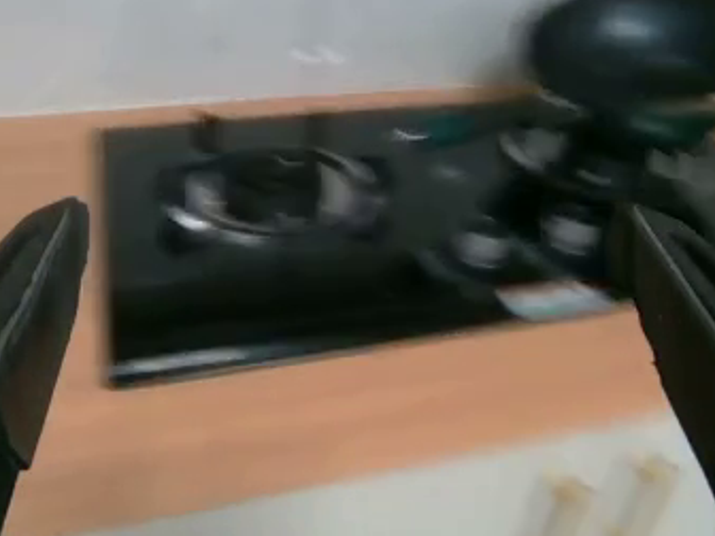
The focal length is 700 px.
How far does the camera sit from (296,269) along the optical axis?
57.6 cm

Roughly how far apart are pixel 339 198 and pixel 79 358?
0.942 feet

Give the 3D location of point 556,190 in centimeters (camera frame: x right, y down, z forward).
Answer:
(18.8, -7.6, 67.7)

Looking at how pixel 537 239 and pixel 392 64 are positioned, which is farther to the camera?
pixel 392 64

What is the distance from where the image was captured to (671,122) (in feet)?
2.051

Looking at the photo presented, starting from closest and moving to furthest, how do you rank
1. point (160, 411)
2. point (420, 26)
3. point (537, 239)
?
point (160, 411) → point (537, 239) → point (420, 26)

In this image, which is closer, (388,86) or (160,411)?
(160,411)

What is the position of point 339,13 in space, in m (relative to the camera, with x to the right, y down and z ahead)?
(-0.024, -0.315, 0.844)

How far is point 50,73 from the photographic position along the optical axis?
2.560 ft

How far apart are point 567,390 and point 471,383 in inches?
2.66

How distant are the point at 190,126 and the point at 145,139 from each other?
0.057 meters

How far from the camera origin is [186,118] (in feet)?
2.663

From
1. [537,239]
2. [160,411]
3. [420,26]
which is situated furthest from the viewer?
[420,26]

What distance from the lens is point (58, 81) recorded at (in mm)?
790

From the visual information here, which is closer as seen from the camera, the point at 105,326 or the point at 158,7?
the point at 105,326

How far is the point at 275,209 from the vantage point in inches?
24.81

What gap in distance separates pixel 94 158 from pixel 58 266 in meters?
0.657

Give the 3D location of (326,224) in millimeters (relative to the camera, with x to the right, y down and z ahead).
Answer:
(-29, -40, 627)

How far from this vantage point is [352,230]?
0.627 meters

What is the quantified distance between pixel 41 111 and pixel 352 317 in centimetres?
51.2

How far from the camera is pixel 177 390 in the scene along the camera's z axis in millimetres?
462

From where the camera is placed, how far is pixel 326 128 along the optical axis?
79.0 centimetres

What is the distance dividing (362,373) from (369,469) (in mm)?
75
